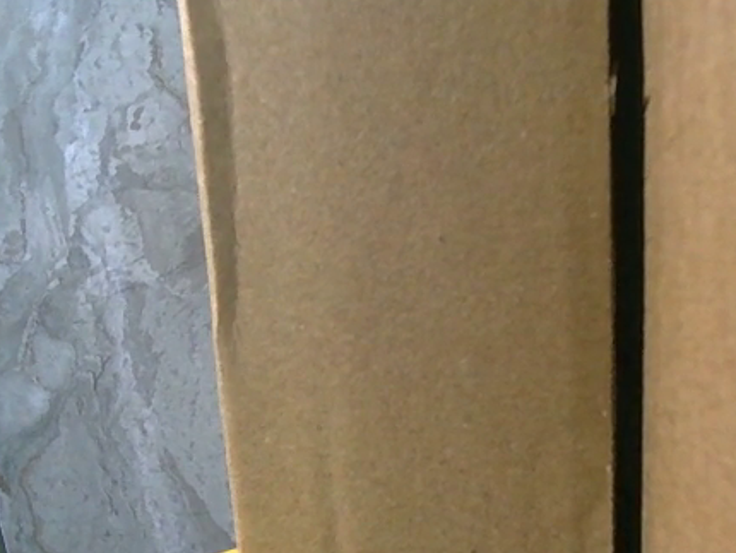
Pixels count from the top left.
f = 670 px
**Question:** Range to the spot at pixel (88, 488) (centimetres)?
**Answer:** roughly 21.1 centimetres

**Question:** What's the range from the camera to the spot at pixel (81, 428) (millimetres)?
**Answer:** roughly 209 millimetres

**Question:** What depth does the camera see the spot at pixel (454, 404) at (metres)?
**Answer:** roughly 0.060 metres

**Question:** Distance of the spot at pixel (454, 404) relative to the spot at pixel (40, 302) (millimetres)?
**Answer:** roughly 180 millimetres

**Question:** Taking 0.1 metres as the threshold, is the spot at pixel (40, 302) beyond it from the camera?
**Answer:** yes

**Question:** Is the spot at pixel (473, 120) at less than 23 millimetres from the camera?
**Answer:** no

